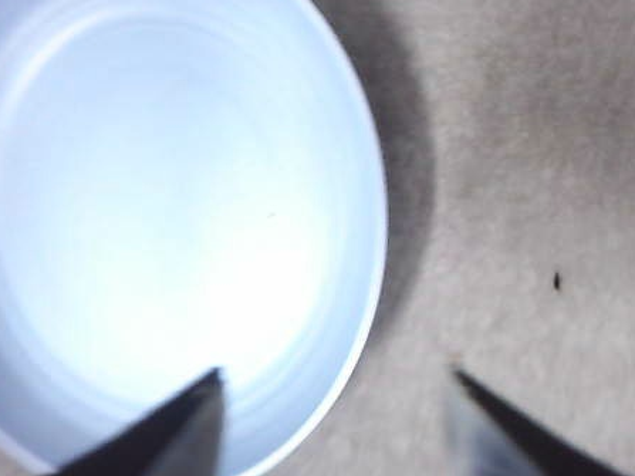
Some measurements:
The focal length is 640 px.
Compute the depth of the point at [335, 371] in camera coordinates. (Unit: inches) Around 8.7 inches.
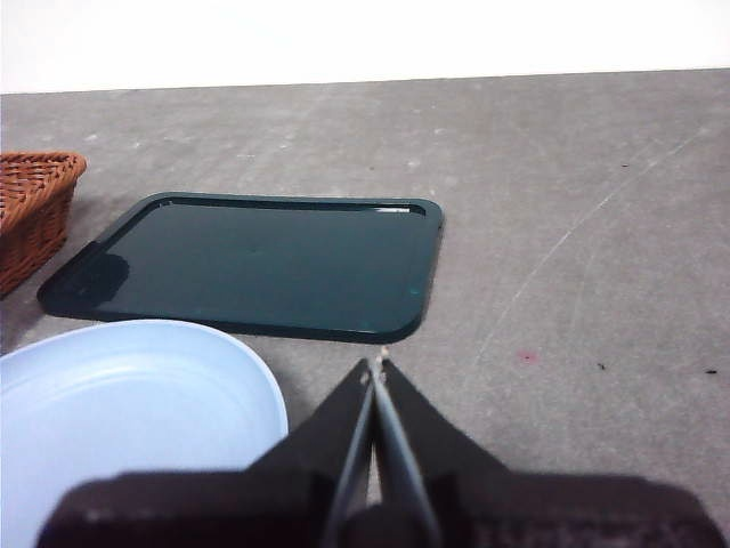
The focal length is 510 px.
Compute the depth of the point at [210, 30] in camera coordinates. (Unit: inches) Around 29.1 inches.
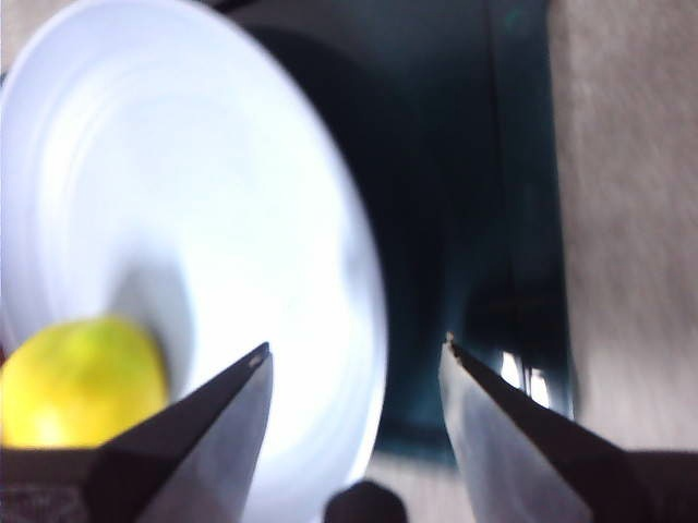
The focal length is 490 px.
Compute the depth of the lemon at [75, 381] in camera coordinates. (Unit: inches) Around 6.6 inches.
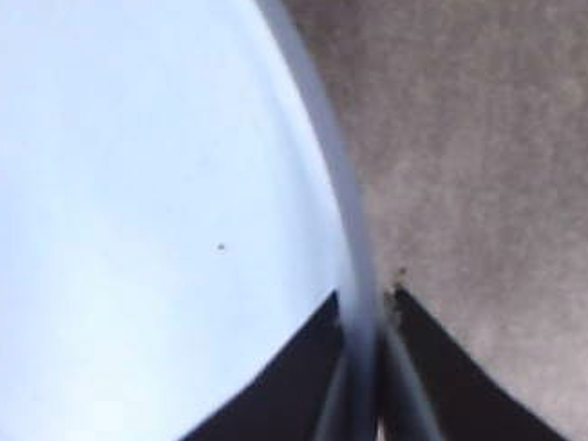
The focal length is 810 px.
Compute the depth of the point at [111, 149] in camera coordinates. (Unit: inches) Around 6.5 inches.
